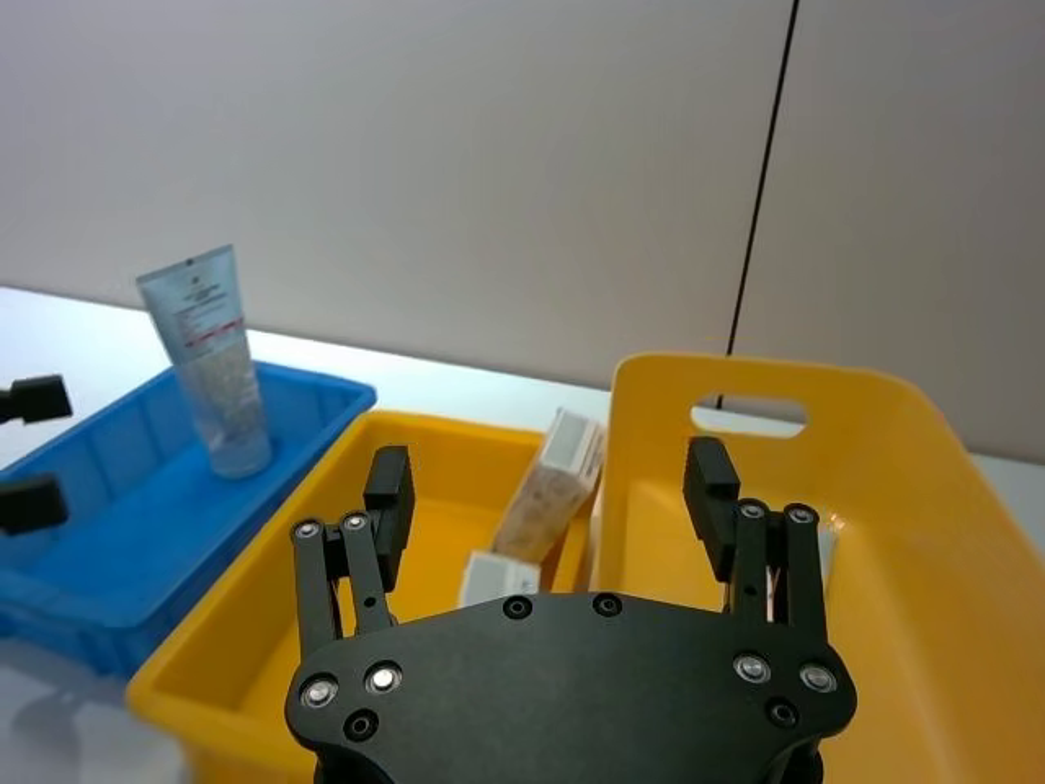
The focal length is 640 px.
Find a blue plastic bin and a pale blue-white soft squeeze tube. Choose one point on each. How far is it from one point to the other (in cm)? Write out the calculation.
Blue plastic bin: pixel (100, 587), depth ≈ 39.7 cm
Pale blue-white soft squeeze tube: pixel (190, 294), depth ≈ 40.7 cm
Difference across the image ≈ 19.1 cm
Depth difference = 40.7 − 39.7 = 1.0 cm
Total distance = √(difference across the image² + depth difference²) = √(19.1² + 1.0²) = 19.1 cm
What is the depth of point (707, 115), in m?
0.45
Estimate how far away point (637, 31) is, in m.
0.43
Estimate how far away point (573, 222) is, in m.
0.52
